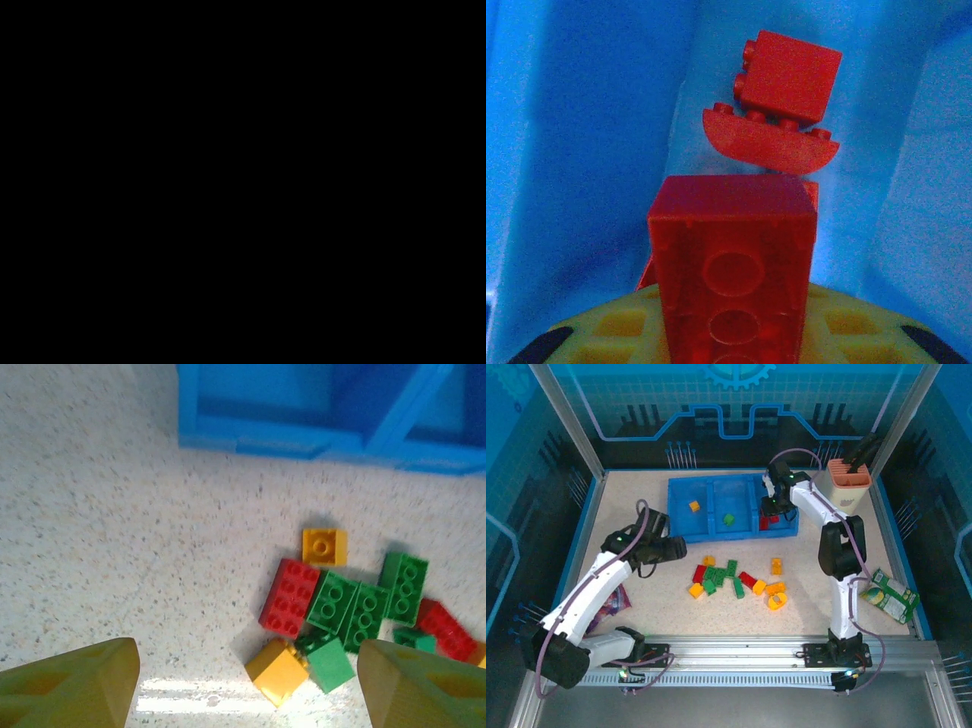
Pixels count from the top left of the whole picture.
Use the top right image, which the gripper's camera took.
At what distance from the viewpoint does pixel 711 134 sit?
0.138 m

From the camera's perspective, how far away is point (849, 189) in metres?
0.166

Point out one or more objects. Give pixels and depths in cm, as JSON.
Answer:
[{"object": "held lego", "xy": [732, 265], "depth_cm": 5.9}]

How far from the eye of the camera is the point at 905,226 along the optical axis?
0.143 m

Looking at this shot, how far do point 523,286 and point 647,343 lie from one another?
3.5 cm

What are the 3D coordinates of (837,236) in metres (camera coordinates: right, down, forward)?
(0.061, 0.030, 0.169)

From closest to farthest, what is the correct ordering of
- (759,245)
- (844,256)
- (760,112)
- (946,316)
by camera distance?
(759,245), (946,316), (760,112), (844,256)

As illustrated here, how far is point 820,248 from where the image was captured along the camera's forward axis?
0.556 feet

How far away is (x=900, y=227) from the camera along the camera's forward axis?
0.147m

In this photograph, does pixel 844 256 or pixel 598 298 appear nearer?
pixel 598 298

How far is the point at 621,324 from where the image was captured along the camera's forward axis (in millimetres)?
71

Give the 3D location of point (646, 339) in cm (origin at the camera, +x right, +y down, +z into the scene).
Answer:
(-1.7, 3.1, 5.9)

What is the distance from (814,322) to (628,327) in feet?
0.144

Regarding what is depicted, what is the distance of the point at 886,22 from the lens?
0.517ft

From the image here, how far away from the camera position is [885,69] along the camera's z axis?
160mm

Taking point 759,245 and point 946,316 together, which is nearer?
point 759,245

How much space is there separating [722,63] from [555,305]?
5.35 inches

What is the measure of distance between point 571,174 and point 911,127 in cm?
16.3
